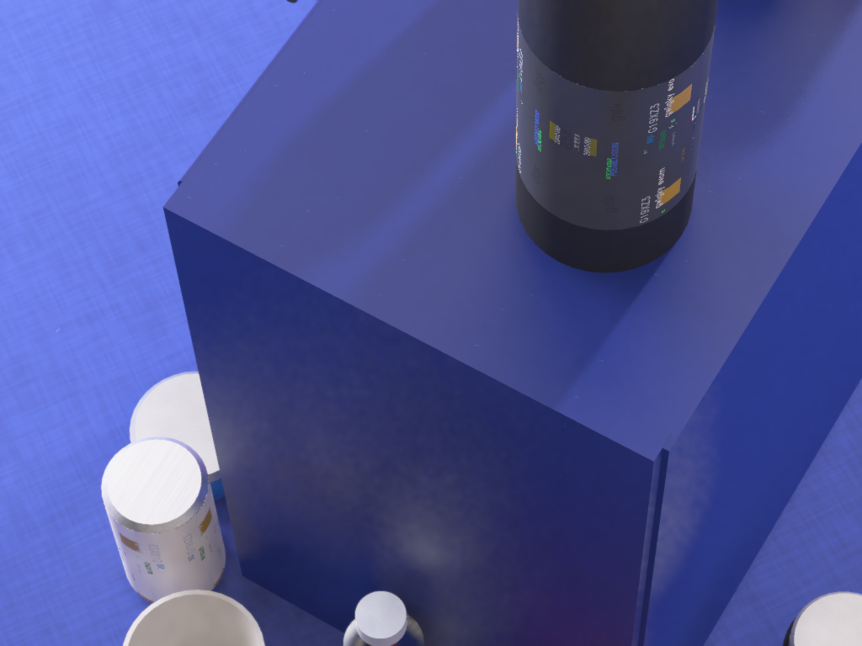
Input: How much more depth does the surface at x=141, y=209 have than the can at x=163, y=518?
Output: 0.25 metres
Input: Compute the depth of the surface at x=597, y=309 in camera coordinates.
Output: 1.23 metres
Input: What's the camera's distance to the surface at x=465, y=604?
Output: 1.47 metres
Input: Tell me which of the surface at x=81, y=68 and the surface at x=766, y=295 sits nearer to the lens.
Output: the surface at x=766, y=295
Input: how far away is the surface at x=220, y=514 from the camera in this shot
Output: 1.68 metres
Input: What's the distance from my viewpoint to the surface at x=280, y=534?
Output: 1.55 metres
